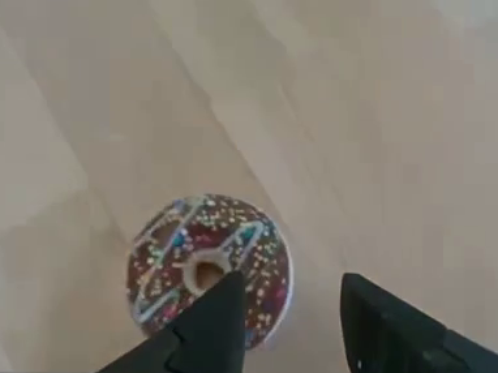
Prompt: Estimate how far the chocolate sprinkled donut at <213, 261> sits to the left or right of the gripper tips. I need it in centimetres.
Response: 2.3 cm to the left

Prompt: Report the distance the chocolate sprinkled donut at <213, 261> lies ahead of the fingertips along the gripper's heading. I need it in centimetres.
Response: 1.5 cm

